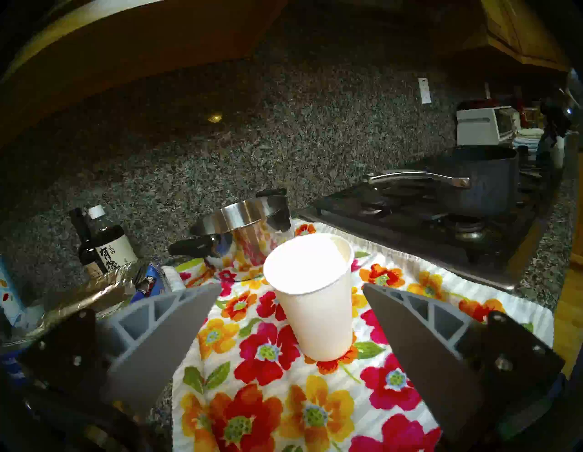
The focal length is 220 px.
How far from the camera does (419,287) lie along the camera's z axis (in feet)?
0.892

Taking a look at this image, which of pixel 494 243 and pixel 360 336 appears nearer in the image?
pixel 360 336

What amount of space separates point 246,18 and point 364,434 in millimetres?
626

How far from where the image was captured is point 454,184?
324 mm

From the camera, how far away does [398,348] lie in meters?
0.082

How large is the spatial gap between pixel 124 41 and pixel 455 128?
1.360 meters

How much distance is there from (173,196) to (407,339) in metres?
0.586

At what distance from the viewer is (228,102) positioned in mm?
544

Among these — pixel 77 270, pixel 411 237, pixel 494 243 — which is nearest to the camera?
pixel 494 243

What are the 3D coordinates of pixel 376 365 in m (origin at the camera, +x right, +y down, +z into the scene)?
(0.080, 0.130, 0.192)

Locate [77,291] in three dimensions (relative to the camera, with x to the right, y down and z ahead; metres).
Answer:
(-0.349, 0.105, 0.295)

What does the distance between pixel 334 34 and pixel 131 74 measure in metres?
0.609

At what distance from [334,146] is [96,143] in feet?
2.170

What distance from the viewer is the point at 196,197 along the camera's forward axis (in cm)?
56.4

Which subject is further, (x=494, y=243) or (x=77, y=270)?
(x=77, y=270)

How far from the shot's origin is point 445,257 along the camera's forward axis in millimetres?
296

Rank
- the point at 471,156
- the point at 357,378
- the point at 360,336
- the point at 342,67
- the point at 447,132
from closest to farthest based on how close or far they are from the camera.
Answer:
the point at 357,378 → the point at 360,336 → the point at 471,156 → the point at 342,67 → the point at 447,132

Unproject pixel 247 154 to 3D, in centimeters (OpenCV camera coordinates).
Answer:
(-11.9, -19.9, 59.9)

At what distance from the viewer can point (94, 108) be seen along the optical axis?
41.0 centimetres

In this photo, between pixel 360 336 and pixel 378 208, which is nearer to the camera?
pixel 360 336

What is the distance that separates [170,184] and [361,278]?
49.2 centimetres

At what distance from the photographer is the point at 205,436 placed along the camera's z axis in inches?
5.77

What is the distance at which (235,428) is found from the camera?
6.45 inches
